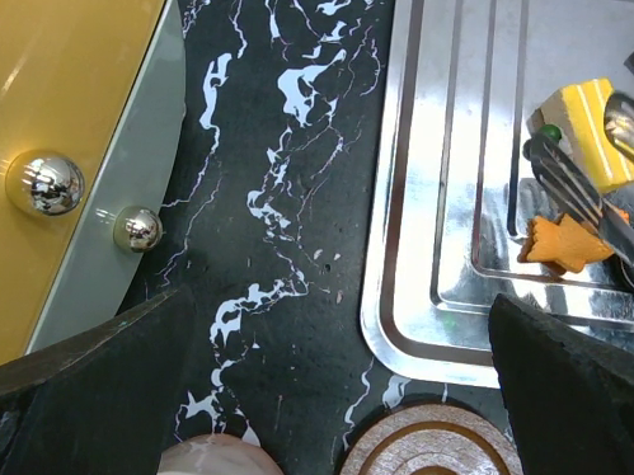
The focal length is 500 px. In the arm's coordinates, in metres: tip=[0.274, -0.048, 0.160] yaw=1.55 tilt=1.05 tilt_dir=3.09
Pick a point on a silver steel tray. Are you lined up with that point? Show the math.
Silver steel tray: at (508, 17)
Going straight down, the gripper lands at: (331, 319)
Error right in the image ≈ 0.114 m
Error up in the image ≈ 0.197 m
Image right, in the arm's axes = (cos(yaw), sin(yaw)) = (cos(1.55), sin(1.55)) = (0.021, 1.000)
Image up, in the arm's axes = (-sin(yaw), cos(yaw)) = (-1.000, 0.021)
Move = error right × image right + error up × image up = 0.114 × (0.021, 1.000) + 0.197 × (-1.000, 0.021) = (-0.195, 0.118) m
Target = tip + move = (0.274, -0.048) + (-0.195, 0.118) = (0.079, 0.070) m
Length of the move = √((-0.195)² + 0.118²) = 0.228 m
Lined up (within 0.02 m)? 0.228 ≥ 0.02, so no
